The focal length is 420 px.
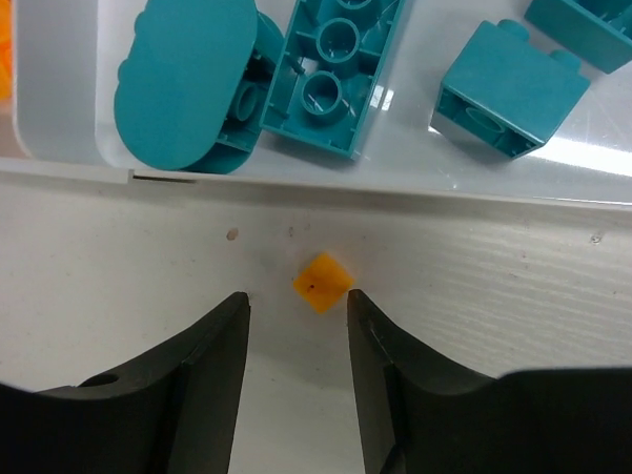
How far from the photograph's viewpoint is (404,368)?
78mm

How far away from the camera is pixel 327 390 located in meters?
0.16

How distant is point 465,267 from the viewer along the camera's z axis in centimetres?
14.7

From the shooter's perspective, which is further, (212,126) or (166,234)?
(166,234)

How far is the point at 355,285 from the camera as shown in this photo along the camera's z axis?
0.16 meters

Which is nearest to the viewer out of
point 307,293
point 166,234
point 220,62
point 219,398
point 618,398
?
point 618,398

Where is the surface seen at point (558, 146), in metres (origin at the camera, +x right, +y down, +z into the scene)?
(0.078, -0.029, 0.134)

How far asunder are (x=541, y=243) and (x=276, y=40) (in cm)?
11.0

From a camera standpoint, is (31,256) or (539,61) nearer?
(539,61)

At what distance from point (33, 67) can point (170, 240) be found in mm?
76

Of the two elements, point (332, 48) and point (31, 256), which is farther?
point (31, 256)

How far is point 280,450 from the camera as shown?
0.555 ft

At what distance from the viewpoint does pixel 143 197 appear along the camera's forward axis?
0.571ft

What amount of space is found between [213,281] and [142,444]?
117 mm

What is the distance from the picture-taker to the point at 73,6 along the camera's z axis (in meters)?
0.15

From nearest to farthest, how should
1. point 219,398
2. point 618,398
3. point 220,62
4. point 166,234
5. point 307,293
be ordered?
point 618,398
point 219,398
point 220,62
point 307,293
point 166,234

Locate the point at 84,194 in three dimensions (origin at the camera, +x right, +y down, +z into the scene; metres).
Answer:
(-0.102, -0.018, 0.181)

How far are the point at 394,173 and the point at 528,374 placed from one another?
0.390 feet

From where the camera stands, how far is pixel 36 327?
194 mm

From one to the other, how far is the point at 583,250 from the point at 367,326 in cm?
8.4

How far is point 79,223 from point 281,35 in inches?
4.69

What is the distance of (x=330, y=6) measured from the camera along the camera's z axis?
128 mm

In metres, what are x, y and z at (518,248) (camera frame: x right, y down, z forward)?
(0.069, 0.004, 0.142)
